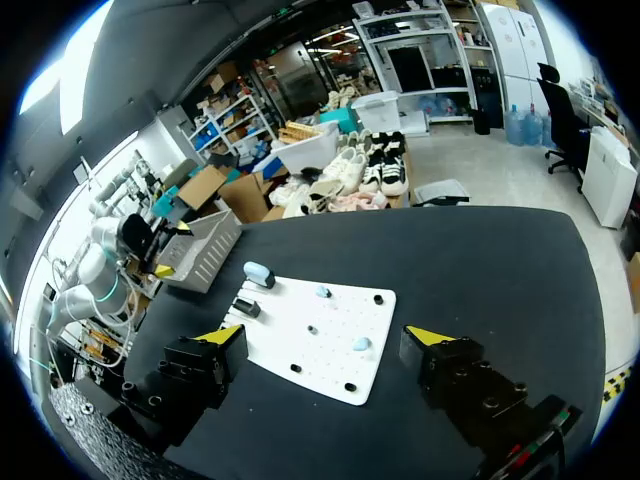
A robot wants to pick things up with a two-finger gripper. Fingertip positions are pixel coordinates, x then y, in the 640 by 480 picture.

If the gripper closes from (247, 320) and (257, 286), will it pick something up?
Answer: No

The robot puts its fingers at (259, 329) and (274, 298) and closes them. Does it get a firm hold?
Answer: No

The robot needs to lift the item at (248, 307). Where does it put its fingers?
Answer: [[243, 326], [252, 292]]

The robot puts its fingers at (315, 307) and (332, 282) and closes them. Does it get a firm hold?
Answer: Yes

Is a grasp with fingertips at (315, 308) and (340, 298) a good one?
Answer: No

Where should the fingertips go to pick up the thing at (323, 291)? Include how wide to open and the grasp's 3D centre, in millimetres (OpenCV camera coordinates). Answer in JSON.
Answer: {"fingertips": [[317, 305], [331, 285]], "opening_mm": 37, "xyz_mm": [0, 67, 314]}

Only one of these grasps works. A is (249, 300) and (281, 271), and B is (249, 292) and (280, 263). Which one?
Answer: B

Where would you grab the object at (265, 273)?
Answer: [[255, 291], [267, 264]]

